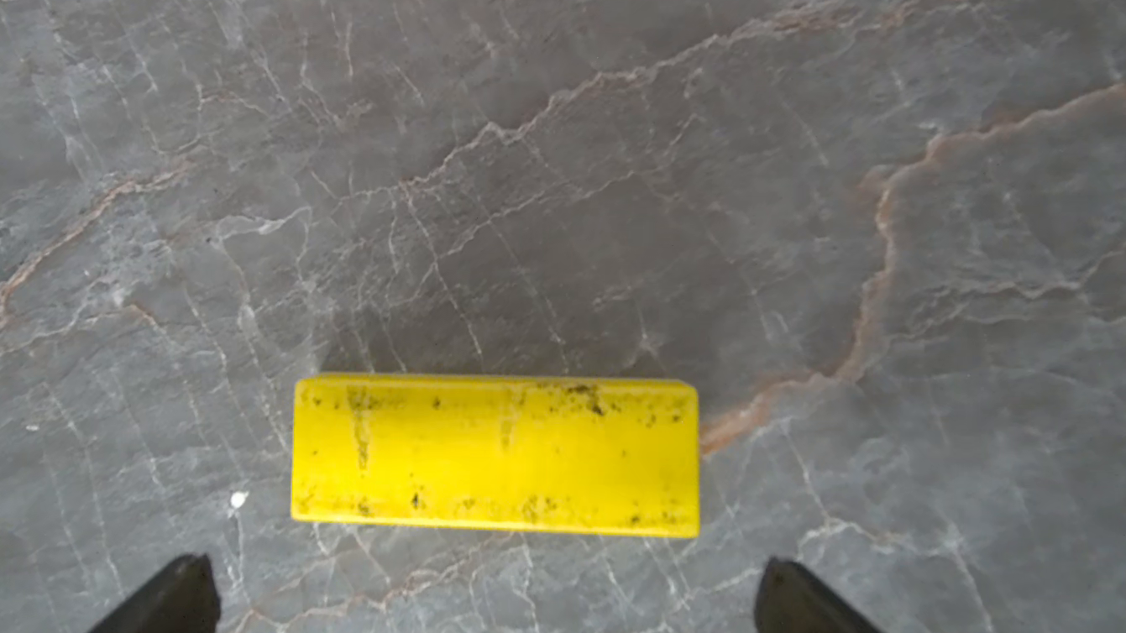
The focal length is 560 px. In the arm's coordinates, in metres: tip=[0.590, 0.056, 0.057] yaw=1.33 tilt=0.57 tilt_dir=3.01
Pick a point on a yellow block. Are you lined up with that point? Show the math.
Yellow block: at (415, 449)
Where the gripper would land: (507, 527)
Offset right in the picture ≈ -0.021 m
Offset up in the picture ≈ 0.014 m
Picture right, in the arm's axes = (cos(yaw), sin(yaw)) = (cos(1.33), sin(1.33)) = (0.238, 0.971)
Picture up, in the arm's axes = (-sin(yaw), cos(yaw)) = (-0.971, 0.238)
Move = offset right × picture right + offset up × picture up = -0.021 × (0.238, 0.971) + 0.014 × (-0.971, 0.238) = (-0.019, -0.017) m
New position = tip + move = (0.590, 0.056) + (-0.019, -0.017) = (0.571, 0.039) m
Distance to move = √((-0.019)² + (-0.017)²) = 0.025 m
Lined up (within 0.02 m)? 0.025 ≥ 0.02, so no
